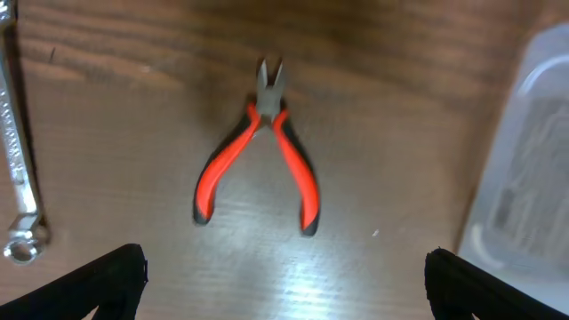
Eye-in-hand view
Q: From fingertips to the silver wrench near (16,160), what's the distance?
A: Close to 19.0 centimetres.
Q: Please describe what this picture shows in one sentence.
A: The picture shows a pair of small pliers or cutters with red and black handles lying open between a silver wrench on the left and a pale translucent plastic container on the right, with two dark gripper fingers at the bottom edge.
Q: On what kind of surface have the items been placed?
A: The items are on a brown wooden surface.
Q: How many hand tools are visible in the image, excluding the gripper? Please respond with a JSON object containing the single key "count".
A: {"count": 2}
